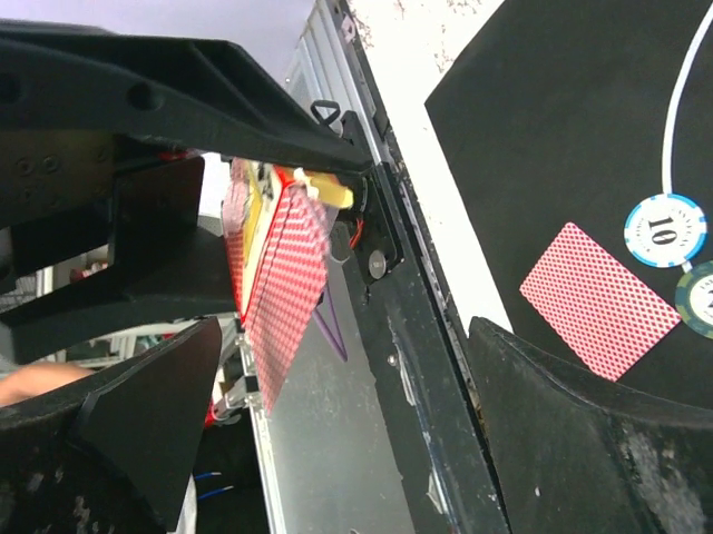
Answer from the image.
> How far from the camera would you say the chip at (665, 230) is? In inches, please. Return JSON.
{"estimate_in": 9.2}
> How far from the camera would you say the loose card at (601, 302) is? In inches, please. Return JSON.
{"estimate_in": 10.5}
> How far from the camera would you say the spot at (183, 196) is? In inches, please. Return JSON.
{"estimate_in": 8.0}
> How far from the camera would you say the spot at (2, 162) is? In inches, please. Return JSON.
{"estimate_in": 5.0}
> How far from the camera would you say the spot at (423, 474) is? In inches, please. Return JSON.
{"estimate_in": 16.2}
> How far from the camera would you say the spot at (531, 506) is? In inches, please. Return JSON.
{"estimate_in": 3.7}
